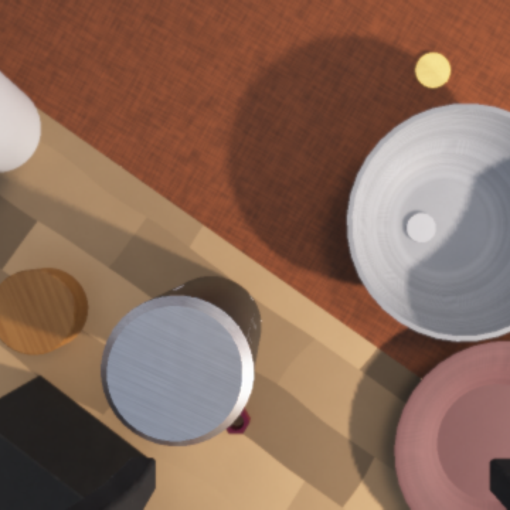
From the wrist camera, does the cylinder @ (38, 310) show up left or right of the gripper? left
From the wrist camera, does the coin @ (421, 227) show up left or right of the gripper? right
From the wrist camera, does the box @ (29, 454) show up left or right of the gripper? left
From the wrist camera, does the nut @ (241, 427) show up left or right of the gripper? left
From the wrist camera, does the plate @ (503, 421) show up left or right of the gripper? right
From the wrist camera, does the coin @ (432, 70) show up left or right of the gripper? right
